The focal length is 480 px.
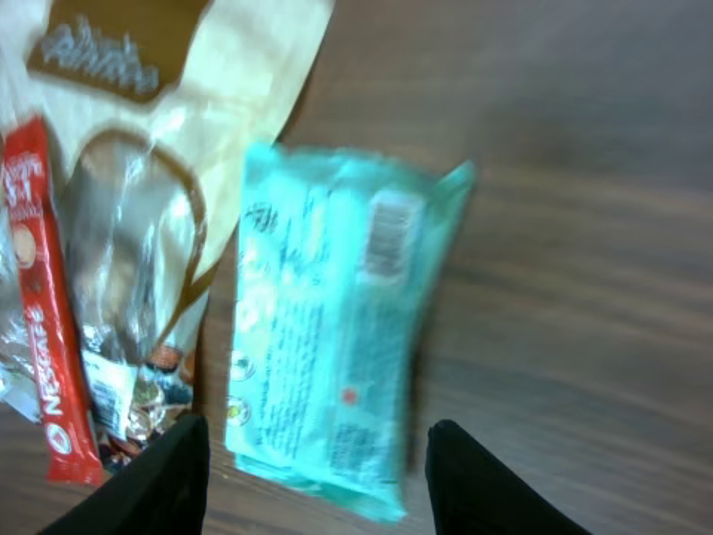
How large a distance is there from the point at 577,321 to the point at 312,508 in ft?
0.452

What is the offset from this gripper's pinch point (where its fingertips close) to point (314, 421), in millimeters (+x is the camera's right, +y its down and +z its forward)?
(-9, 22, 81)

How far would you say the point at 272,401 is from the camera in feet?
0.585

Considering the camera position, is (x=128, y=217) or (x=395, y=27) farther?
(x=128, y=217)

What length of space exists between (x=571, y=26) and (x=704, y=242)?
7.6 cm

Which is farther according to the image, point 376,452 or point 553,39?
point 376,452

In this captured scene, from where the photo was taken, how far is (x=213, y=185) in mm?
182

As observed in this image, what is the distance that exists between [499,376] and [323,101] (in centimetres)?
11.8

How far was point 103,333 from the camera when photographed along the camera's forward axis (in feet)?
0.635

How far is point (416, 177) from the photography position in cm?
16.7

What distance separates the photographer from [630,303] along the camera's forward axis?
159mm

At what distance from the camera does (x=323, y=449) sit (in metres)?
0.177

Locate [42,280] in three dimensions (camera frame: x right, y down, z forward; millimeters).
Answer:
(-130, 5, 190)

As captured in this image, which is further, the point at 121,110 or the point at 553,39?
the point at 121,110

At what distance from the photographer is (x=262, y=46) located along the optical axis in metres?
0.170

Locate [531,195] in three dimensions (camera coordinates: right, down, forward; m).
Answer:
(0.057, -0.024, 0.161)

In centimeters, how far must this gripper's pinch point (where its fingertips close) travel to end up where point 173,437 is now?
2.9

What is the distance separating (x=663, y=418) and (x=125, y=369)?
0.199 meters

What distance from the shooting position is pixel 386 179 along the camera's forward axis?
0.543 ft

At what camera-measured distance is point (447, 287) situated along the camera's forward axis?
17.6 cm

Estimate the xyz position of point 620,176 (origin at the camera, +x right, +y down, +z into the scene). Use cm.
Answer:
(8.0, -2.8, 15.3)

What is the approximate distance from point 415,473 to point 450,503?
0.122 metres

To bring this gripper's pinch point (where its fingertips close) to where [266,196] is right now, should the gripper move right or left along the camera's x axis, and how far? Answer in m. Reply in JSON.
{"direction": "left", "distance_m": 0.026}

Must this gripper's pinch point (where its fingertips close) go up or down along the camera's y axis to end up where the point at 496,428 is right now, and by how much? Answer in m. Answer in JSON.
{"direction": "down", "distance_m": 0.025}

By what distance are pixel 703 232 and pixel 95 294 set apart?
21.6 cm
